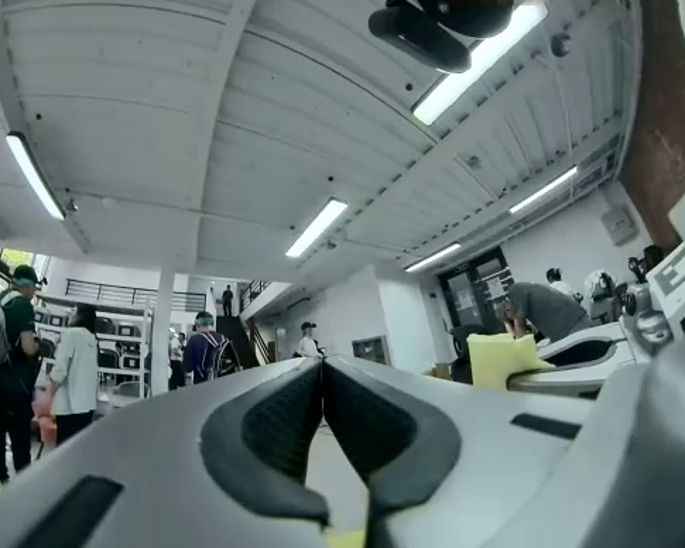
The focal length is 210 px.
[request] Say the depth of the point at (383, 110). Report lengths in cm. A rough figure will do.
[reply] ~145 centimetres
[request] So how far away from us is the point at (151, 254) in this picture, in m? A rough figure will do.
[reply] ~2.59 metres
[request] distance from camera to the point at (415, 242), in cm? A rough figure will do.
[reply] ~400 centimetres
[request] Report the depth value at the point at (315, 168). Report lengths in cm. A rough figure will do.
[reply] ~192 centimetres
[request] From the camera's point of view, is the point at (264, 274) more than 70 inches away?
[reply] yep
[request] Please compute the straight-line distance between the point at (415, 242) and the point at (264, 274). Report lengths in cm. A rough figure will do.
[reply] ~291 centimetres
